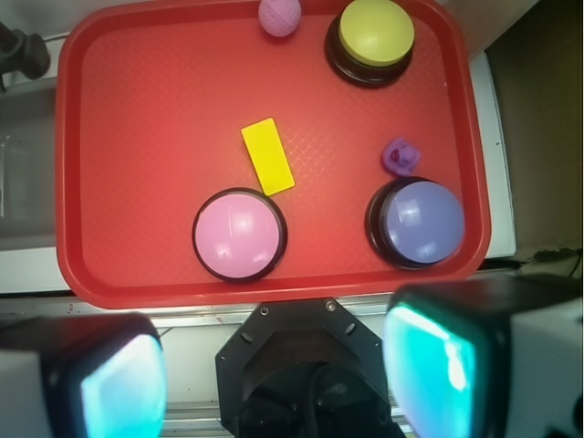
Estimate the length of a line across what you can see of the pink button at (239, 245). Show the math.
Physical size ≈ 8.1 cm
Edges: (239, 188), (239, 281)
Size in pixels = 281 - 188 = 93 px
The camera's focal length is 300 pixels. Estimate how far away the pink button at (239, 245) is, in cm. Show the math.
Distance = focal length · physical size / size in pixels = 300 · 8.1 / 93 = 26.1 cm
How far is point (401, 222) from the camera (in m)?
0.259
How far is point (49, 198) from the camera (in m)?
0.297
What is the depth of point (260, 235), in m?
0.258
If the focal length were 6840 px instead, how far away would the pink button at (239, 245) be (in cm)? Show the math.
Distance = focal length · physical size / size in pixels = 6840 · 8.1 / 93 = 595.7 cm
